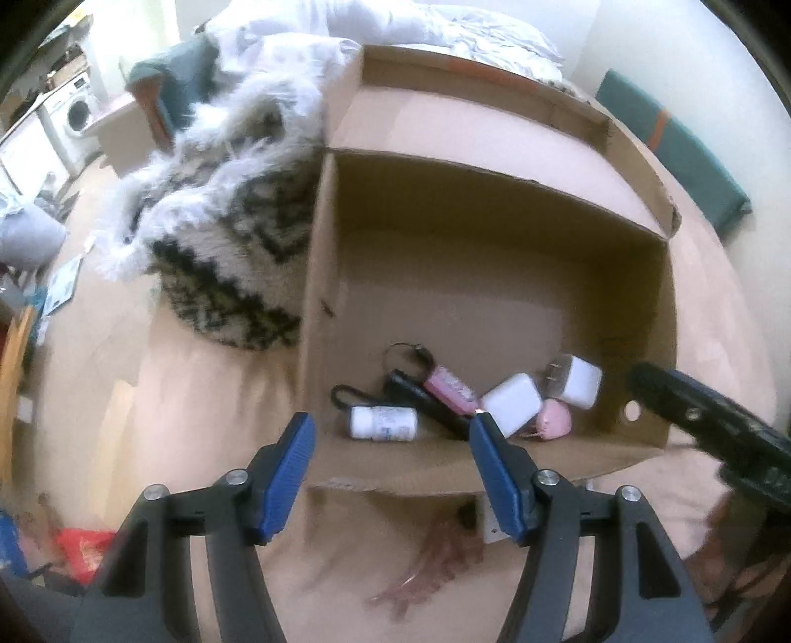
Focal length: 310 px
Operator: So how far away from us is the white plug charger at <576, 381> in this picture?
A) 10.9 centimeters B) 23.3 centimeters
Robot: B
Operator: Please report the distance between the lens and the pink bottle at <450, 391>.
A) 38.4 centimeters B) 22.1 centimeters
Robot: B
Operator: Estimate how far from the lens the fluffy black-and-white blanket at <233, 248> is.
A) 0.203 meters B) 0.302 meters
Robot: A
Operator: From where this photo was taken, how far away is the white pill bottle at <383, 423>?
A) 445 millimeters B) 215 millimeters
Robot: B
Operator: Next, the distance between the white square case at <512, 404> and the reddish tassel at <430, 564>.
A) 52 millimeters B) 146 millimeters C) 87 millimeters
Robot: B
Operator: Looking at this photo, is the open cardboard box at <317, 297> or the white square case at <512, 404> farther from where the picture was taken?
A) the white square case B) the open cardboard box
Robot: A
